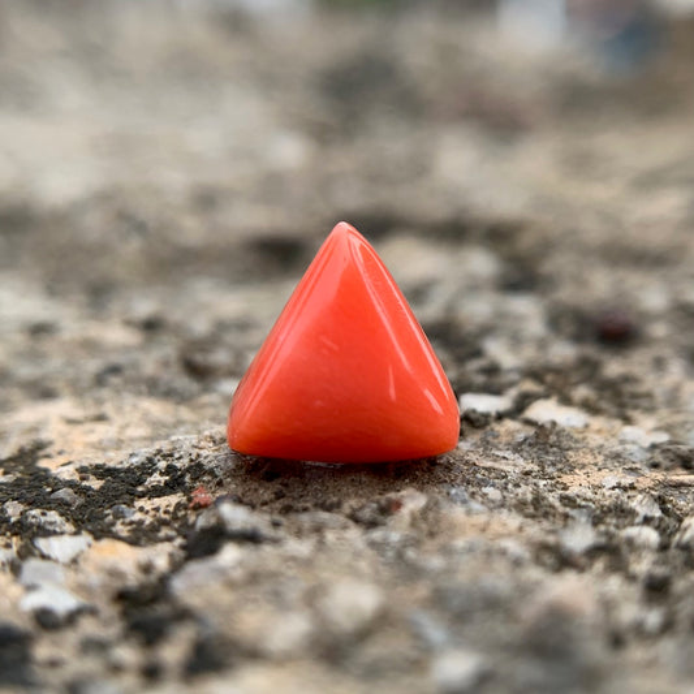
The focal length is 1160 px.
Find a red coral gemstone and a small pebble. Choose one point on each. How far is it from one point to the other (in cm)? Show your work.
Red coral gemstone: at (345, 370), depth ≈ 5.0 cm
Small pebble: at (52, 604), depth ≈ 4.5 cm
Offset in the image plane ≈ 1.4 cm
Depth offset = 5.0 − 4.5 = 0.5 cm
Total distance = √(offset in the image plane² + depth offset²) = √(1.4² + 0.5²) = 1.5 cm
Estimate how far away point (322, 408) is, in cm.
5.0
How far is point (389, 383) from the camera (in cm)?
5.0
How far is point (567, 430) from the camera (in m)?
0.059
